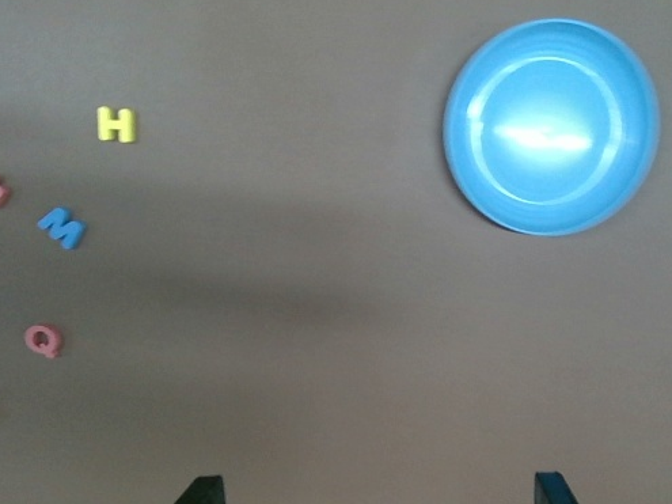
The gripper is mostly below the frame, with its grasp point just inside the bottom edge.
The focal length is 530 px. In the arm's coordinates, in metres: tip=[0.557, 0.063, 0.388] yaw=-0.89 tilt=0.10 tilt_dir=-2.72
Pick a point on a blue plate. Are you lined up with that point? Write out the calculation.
Blue plate: at (551, 124)
Spot straight below the gripper: (411, 265)
Offset right in the picture ≈ 0.139 m
Offset up in the picture ≈ 0.140 m
Picture right, in the arm's axes = (cos(yaw), sin(yaw)) = (cos(-0.89), sin(-0.89)) = (0.629, -0.777)
Picture up, in the arm's axes = (-sin(yaw), cos(yaw)) = (0.777, 0.629)
Move = offset right · picture right + offset up · picture up = 0.139 · (0.629, -0.777) + 0.140 · (0.777, 0.629) = (0.196, -0.020) m
Target = tip + move = (0.557, 0.063) + (0.196, -0.020) = (0.753, 0.043) m
Distance to move = √(0.196² + (-0.020)²) = 0.197 m
Lined up (within 0.02 m)? 0.197 ≥ 0.02, so no
